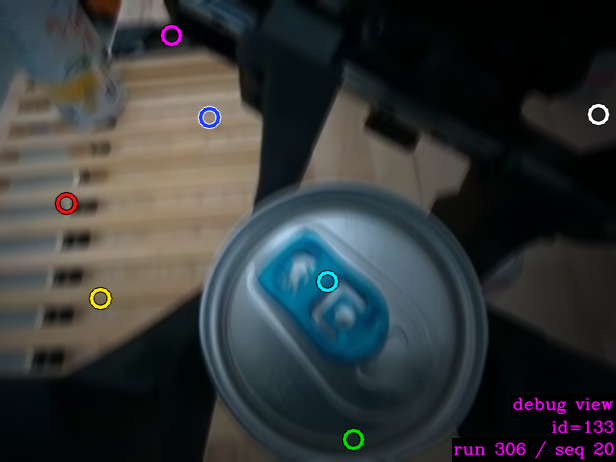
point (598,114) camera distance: 526 millimeters
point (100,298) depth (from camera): 259 millimeters
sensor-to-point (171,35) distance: 626 millimeters
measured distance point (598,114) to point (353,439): 605 millimeters
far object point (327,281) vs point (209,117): Point (209,117)
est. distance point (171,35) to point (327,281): 664 millimeters
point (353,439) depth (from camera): 73 millimeters
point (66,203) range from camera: 297 millimeters
